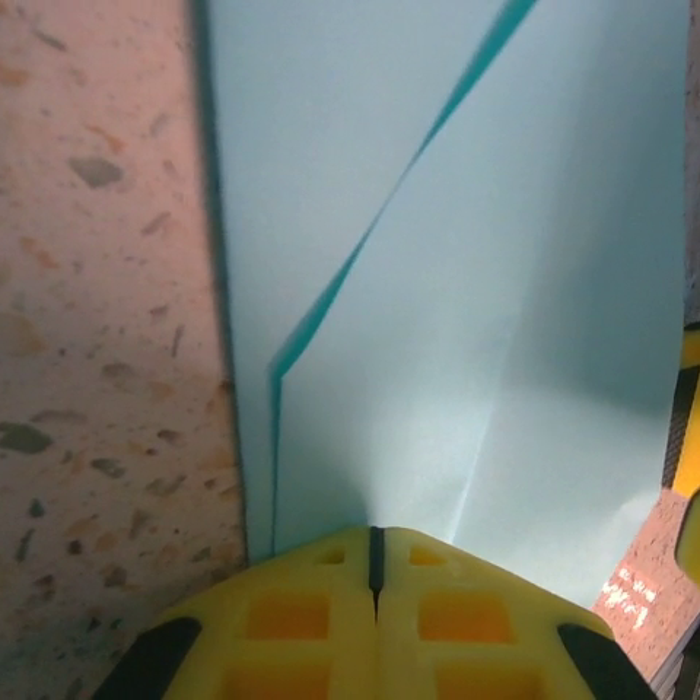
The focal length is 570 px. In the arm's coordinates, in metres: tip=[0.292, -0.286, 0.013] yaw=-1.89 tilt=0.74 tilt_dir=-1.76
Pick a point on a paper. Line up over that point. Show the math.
Paper: pixel (476, 397)
Going straight down, the gripper lands at: (365, 547)
Offset right in the image ≈ 0.023 m
Offset up in the image ≈ 0.021 m
Image right, in the arm's axes = (cos(yaw), sin(yaw)) = (cos(-1.89), sin(-1.89)) = (-0.314, -0.949)
Image up, in the arm's axes = (-sin(yaw), cos(yaw)) = (0.949, -0.314)
Move = offset right × image right + offset up × image up = 0.023 × (-0.314, -0.949) + 0.021 × (0.949, -0.314) = (0.013, -0.028) m
New position = tip + move = (0.292, -0.286) + (0.013, -0.028) = (0.305, -0.314) m
Distance to move = √(0.013² + (-0.028)²) = 0.031 m
Lined up before the move (within 0.02 m)? 0.031 ≥ 0.02, so no
